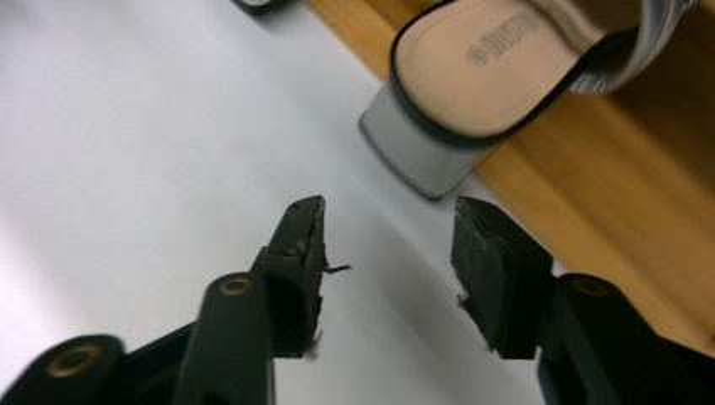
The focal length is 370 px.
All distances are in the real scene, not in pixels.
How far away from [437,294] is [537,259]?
0.317 feet

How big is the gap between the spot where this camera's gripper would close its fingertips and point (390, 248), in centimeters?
5.7

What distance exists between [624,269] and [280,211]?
0.155 meters

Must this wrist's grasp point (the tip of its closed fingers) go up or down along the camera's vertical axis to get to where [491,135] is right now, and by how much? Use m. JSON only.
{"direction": "up", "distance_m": 0.027}

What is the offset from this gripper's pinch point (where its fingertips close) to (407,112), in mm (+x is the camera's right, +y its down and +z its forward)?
(7, -35, 4)

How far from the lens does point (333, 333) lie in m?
0.157

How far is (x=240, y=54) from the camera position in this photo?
0.608 ft

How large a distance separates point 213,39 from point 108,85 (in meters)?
0.055

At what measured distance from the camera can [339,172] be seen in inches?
6.83

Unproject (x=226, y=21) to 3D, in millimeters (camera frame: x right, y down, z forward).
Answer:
(-68, -94, 189)

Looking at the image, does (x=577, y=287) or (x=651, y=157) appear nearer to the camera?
(x=577, y=287)

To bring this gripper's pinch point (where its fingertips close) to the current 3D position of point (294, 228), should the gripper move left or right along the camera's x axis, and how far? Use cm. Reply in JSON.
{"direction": "left", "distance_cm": 2.3}

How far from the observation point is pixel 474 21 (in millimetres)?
126

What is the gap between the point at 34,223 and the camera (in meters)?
0.161

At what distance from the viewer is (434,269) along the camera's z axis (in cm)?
16.6

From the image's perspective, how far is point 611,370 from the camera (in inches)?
1.96

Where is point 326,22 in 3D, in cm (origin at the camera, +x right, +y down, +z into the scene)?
(-1.6, -9.3, 19.0)

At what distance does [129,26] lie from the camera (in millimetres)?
186

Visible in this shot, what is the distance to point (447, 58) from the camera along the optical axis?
0.119m

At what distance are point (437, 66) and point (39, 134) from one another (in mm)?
183

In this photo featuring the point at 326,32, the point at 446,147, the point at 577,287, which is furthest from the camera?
the point at 326,32

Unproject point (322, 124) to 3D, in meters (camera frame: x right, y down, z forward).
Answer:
(-0.017, -0.038, 0.179)

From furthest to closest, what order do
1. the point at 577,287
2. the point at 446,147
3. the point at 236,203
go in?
the point at 236,203 > the point at 446,147 > the point at 577,287

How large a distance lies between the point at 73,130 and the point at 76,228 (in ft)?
0.156

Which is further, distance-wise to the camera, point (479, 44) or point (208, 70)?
point (208, 70)

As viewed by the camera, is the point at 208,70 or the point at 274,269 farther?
the point at 208,70

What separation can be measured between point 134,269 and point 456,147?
143 millimetres
